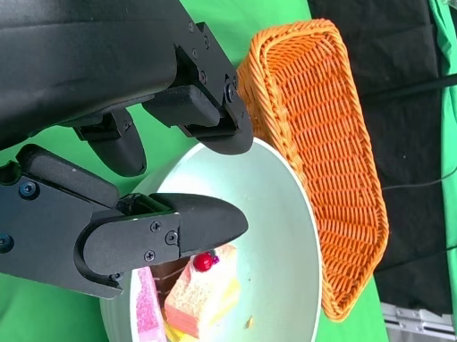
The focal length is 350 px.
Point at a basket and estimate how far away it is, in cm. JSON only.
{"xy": [322, 126], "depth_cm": 45.3}
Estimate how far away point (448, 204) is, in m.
0.88
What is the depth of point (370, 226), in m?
0.45
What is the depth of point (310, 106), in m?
0.46
